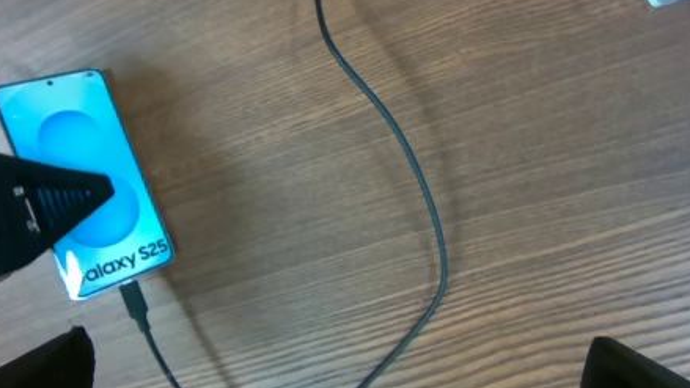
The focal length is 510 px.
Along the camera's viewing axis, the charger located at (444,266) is 33cm out.
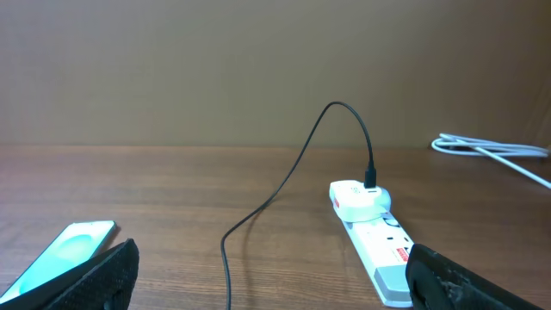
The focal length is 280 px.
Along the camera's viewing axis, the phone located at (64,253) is 35cm out.
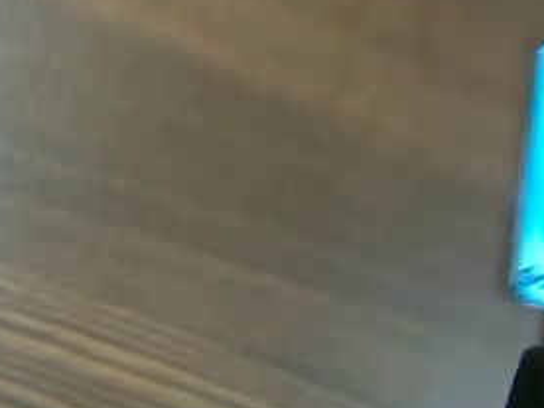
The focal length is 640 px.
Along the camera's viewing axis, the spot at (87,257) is 27cm out.
